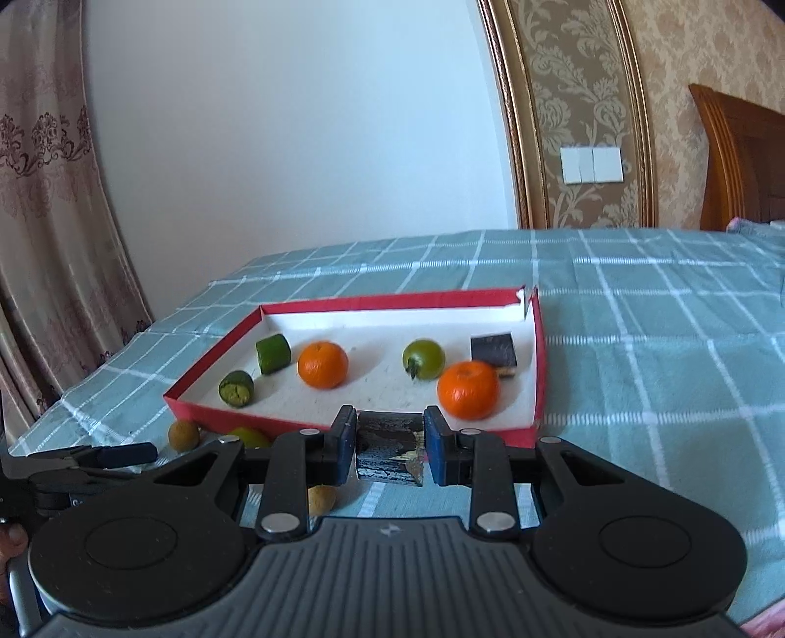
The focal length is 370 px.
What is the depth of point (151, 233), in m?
0.975
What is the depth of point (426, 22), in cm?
67.2
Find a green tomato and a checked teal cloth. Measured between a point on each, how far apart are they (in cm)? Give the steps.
Green tomato: pixel (423, 355), depth ≈ 28.5 cm
Checked teal cloth: pixel (666, 326), depth ≈ 28.3 cm
Offset across the image ≈ 24.4 cm
Depth offset = 28.5 - 28.3 = 0.2 cm
Total distance = sqrt(offset across the image^2 + depth offset^2) = sqrt(24.4^2 + 0.2^2) = 24.4 cm
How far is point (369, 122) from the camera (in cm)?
81.4
